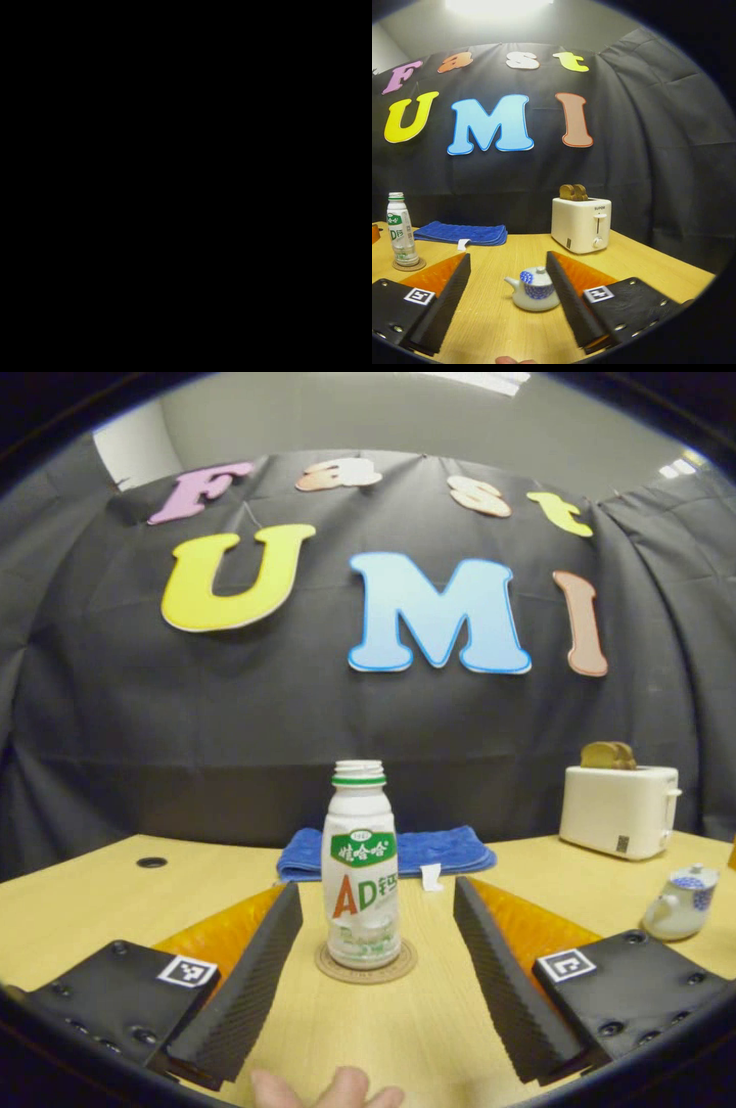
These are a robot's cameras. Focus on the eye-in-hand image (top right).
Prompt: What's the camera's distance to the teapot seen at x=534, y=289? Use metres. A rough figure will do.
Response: 0.17 m

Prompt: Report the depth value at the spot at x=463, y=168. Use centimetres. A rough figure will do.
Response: 55 cm

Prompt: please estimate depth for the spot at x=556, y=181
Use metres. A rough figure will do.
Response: 0.67 m

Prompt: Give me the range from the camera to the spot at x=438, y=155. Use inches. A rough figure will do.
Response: 21 in

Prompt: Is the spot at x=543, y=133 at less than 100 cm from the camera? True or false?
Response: true

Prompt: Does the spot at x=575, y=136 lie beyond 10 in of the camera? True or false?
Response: true

